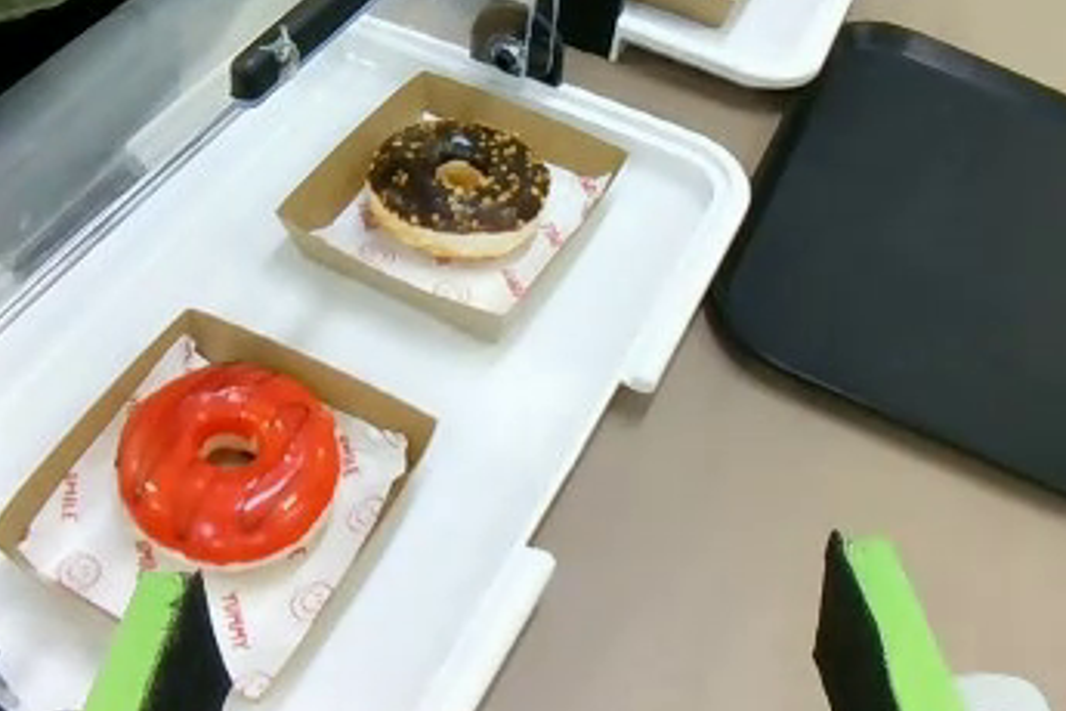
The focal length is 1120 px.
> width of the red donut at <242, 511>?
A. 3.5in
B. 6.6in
A
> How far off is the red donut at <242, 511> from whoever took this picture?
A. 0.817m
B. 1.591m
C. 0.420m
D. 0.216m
C
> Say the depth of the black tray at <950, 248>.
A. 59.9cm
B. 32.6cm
A
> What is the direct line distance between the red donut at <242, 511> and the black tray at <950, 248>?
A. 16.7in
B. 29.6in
A
